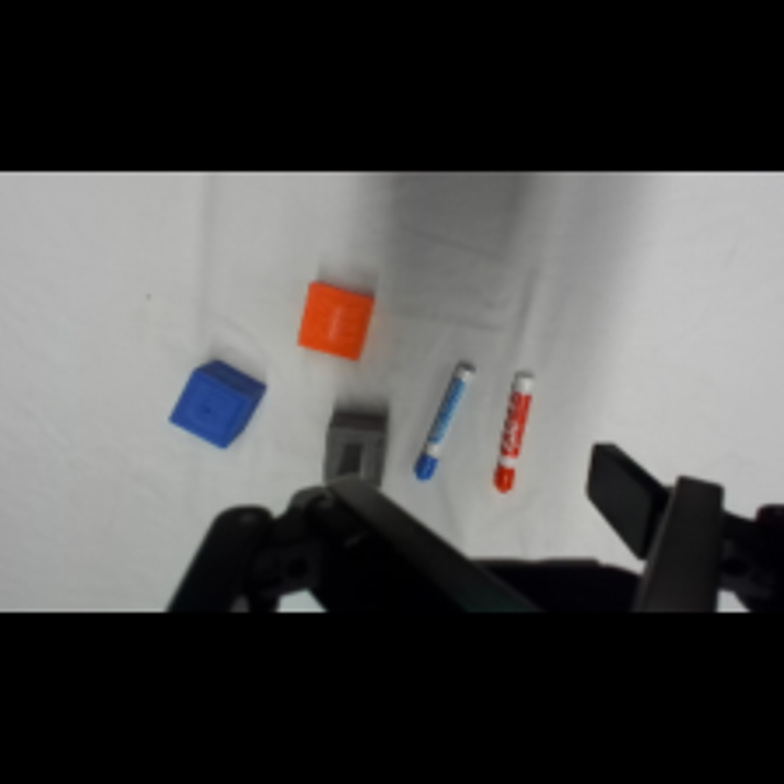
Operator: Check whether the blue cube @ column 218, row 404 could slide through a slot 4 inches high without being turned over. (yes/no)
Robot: Yes
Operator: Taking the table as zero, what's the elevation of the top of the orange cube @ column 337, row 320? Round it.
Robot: Around 2 inches
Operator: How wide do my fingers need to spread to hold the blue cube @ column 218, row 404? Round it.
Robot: Around 2 inches
